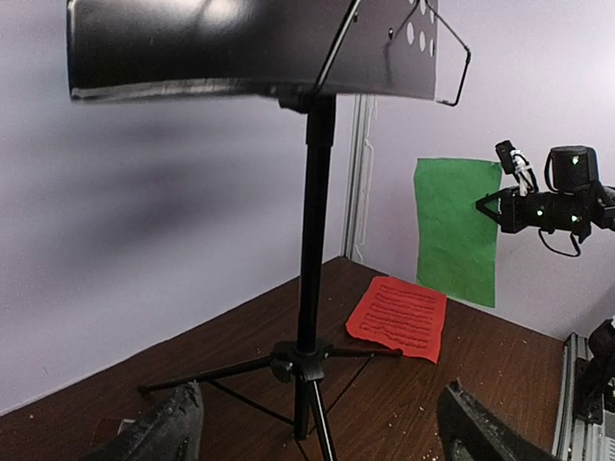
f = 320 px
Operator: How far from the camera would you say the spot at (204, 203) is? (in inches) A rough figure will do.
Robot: around 23in
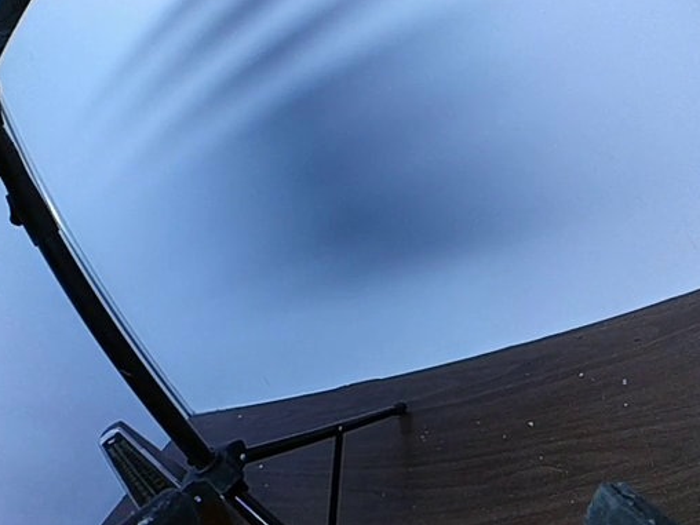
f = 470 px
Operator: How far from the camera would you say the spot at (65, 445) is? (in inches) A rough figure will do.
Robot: around 31in
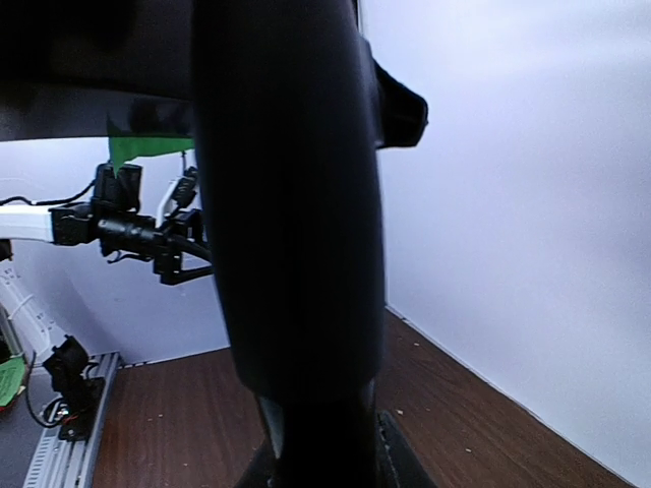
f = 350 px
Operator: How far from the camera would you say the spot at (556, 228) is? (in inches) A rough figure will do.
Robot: around 16in
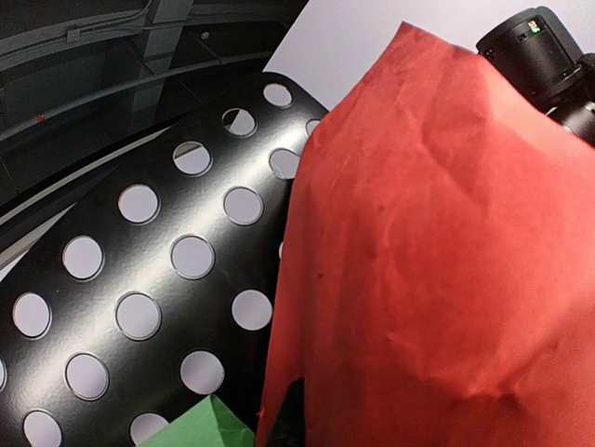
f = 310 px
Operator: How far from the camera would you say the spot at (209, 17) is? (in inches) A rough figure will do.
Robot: around 86in
